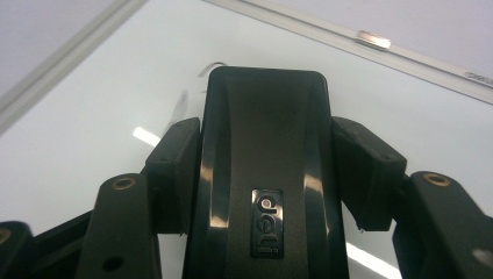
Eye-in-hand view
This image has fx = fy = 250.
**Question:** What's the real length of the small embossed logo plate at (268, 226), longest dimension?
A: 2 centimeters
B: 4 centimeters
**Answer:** A

